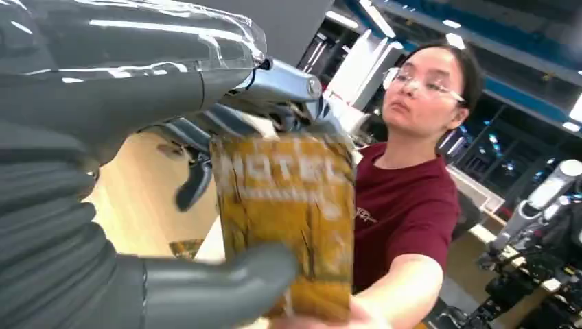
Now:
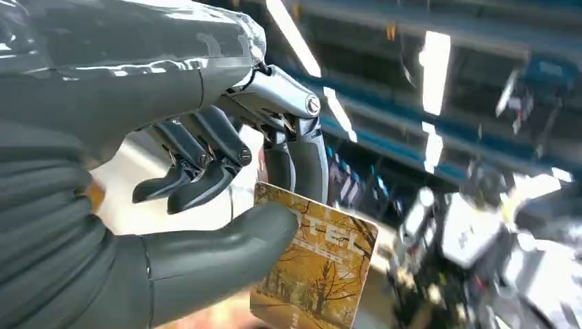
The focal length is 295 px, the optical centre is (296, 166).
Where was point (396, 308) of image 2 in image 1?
[492, 287]
